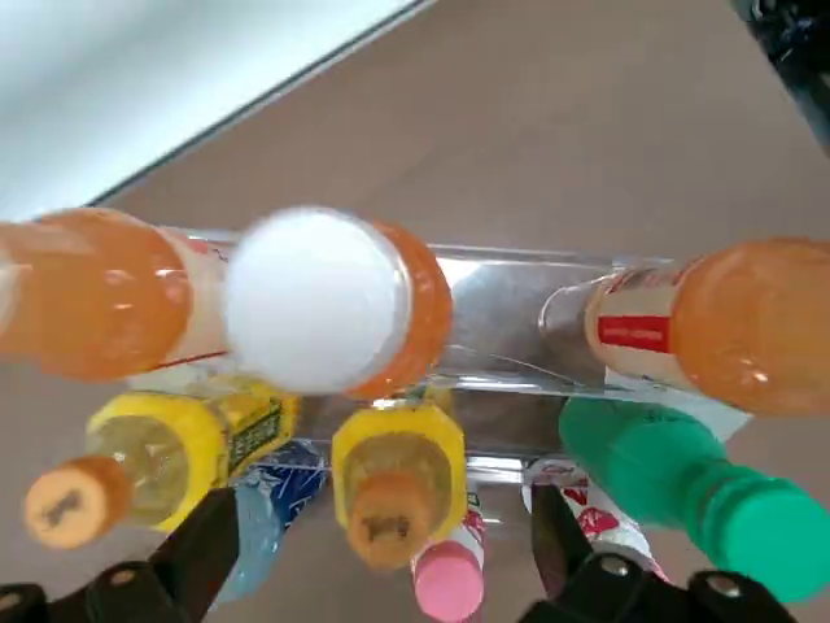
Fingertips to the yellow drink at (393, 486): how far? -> I estimate 0.019 m.
